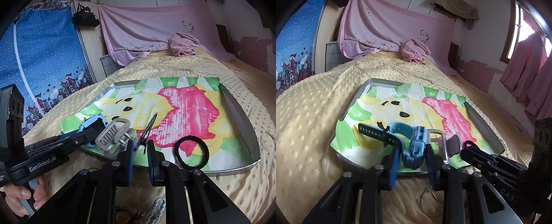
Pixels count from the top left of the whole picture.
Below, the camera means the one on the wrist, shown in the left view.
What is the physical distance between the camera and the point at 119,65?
116.7 centimetres

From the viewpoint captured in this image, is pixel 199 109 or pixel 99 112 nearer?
pixel 199 109

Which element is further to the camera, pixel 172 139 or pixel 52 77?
pixel 52 77

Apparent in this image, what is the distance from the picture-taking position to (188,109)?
0.212 m

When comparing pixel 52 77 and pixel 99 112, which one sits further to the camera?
pixel 52 77

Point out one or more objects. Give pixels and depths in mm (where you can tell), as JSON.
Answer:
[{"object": "grey buckle", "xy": [114, 134], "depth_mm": 135}, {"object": "black hair tie", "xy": [191, 151]}, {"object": "thin dark hair clip", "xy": [148, 127], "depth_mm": 190}, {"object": "tray", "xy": [241, 113]}, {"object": "grey clip", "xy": [157, 209]}]

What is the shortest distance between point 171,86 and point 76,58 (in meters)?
1.048

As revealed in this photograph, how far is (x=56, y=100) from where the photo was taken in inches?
26.83

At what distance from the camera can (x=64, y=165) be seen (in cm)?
14.3

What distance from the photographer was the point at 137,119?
0.216 meters

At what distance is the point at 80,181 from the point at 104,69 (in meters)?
1.550

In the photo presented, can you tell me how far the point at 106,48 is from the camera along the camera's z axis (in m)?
1.277

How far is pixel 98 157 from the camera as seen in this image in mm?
151

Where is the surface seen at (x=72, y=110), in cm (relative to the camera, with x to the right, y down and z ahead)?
(-21.3, -1.7, 29.0)

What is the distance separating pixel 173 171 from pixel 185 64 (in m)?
0.642

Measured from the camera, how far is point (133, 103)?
270mm

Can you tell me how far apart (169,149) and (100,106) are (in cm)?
22.3

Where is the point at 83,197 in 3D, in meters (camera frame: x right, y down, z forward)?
(-0.033, 0.049, 0.043)
